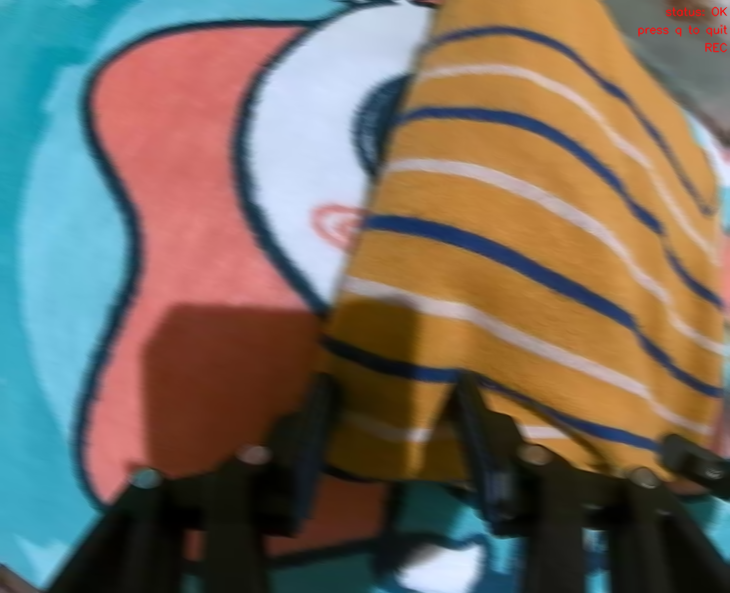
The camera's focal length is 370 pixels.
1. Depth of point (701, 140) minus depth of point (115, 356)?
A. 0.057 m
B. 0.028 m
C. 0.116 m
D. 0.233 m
C. 0.116 m
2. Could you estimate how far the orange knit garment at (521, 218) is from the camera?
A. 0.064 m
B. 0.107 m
B. 0.107 m
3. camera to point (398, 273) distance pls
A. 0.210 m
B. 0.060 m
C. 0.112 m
C. 0.112 m
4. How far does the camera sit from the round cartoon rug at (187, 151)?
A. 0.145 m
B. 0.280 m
A. 0.145 m
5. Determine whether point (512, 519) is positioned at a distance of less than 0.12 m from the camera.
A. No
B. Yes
B. Yes
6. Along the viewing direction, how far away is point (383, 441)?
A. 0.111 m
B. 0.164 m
A. 0.111 m
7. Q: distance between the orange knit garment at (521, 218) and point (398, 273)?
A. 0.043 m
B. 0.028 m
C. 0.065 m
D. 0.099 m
A. 0.043 m
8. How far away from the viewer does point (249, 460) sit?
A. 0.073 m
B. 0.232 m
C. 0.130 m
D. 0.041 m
A. 0.073 m
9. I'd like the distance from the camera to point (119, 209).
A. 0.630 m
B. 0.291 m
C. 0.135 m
C. 0.135 m
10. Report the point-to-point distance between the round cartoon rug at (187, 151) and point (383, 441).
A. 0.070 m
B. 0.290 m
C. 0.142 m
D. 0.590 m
C. 0.142 m
